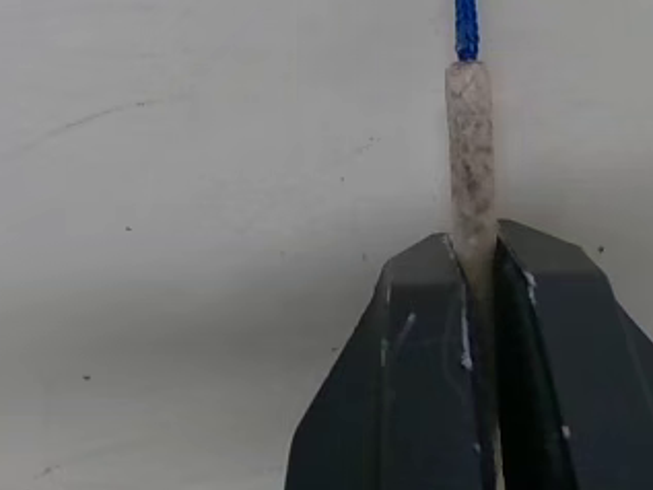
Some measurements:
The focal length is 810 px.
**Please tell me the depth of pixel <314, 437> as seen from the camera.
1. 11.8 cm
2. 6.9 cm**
2.

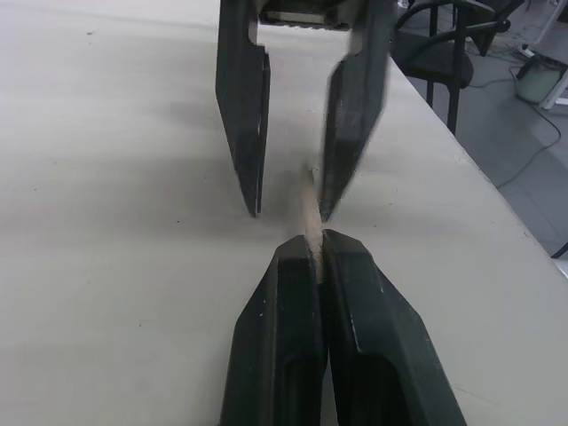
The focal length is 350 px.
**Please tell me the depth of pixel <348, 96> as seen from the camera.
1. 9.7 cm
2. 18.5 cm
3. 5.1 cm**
1.

